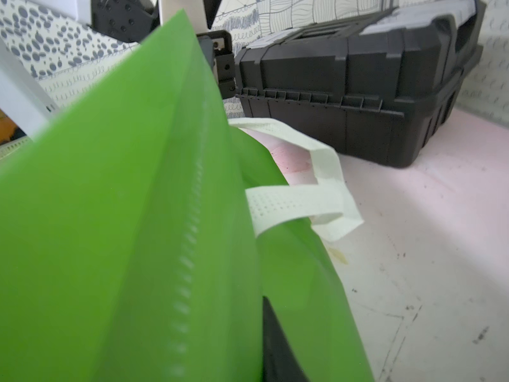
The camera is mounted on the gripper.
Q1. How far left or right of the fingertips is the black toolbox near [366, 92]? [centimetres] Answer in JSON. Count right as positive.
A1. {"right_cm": 18.2}

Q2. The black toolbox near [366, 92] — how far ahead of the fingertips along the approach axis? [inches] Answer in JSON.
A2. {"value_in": 10.8}

